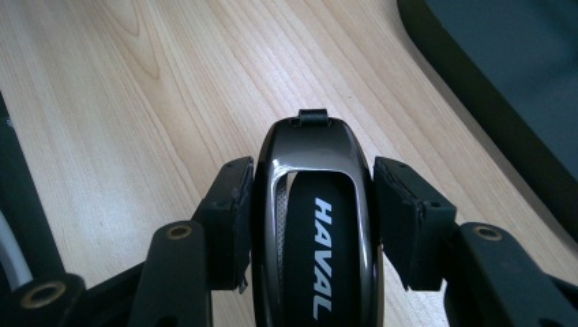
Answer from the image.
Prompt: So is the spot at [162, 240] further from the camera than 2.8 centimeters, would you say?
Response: yes

